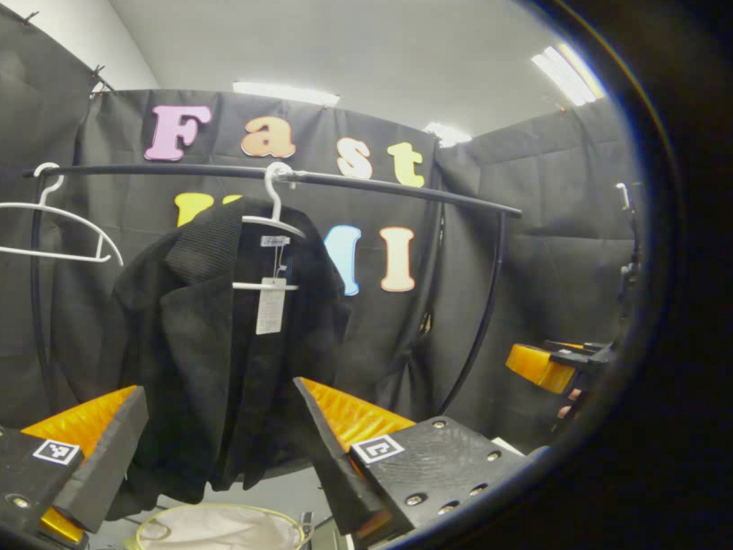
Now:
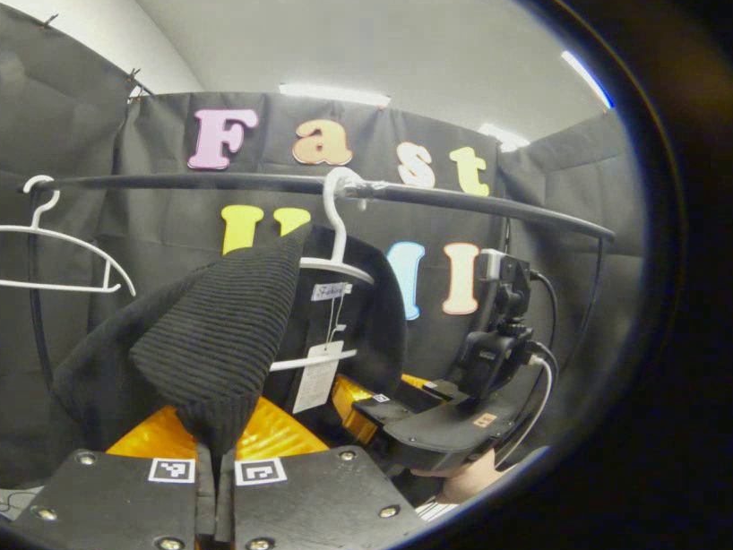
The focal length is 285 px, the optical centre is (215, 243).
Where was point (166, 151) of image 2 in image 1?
[124, 144]
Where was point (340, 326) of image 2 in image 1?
[283, 266]
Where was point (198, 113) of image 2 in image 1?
[156, 109]
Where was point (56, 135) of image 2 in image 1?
[27, 127]
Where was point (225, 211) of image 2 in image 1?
[178, 199]
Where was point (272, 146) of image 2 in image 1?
[223, 140]
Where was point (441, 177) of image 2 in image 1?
[378, 169]
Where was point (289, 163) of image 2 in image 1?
[238, 155]
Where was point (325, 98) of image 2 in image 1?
[274, 97]
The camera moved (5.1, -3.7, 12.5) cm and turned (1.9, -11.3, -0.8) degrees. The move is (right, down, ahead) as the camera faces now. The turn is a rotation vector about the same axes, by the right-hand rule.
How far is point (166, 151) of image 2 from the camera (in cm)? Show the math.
Match in image 1: (124, 144)
Lens distortion: too large to triangulate
Depth by eye ≈ 118.0 cm
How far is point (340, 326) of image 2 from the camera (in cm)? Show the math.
Match in image 1: (283, 266)
Lens distortion: too large to triangulate
Depth by eye ≈ 26.0 cm
